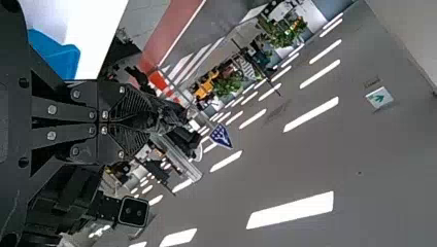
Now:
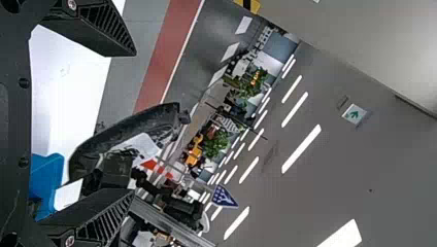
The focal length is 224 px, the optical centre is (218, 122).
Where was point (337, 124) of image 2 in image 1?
[357, 102]
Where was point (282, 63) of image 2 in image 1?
[327, 19]
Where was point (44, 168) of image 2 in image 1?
[60, 56]
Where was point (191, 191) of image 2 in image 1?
[192, 121]
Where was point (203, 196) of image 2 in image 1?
[203, 128]
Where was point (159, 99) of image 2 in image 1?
[186, 20]
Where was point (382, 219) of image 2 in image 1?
[359, 200]
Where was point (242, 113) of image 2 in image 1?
[265, 62]
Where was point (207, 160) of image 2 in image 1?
[216, 97]
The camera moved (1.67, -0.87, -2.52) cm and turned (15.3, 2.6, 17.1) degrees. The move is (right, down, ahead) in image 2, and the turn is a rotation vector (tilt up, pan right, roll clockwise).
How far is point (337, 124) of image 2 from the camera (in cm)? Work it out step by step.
In image 1: (357, 102)
Lens distortion: small
Corrected for the turn = (357, 102) rotated by (-15.3, -2.6, -17.1) degrees = (339, 124)
Disparity in x = 339 - 337 = 2 px, too small to triangulate
Estimated depth ≈ 372.4 cm
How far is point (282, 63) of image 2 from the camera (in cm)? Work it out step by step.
In image 1: (327, 19)
Lens distortion: small
Corrected for the turn = (327, 19) rotated by (-15.3, -2.6, -17.1) degrees = (283, 63)
Disparity in x = 283 - 282 = 1 px, too small to triangulate
Estimated depth ≈ 1291.4 cm
